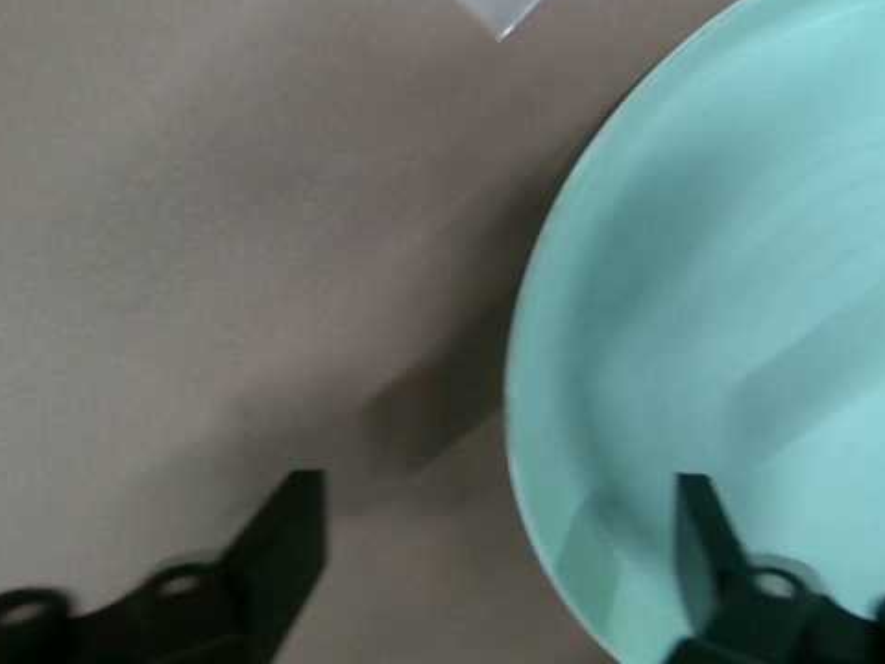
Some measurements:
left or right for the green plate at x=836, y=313 right
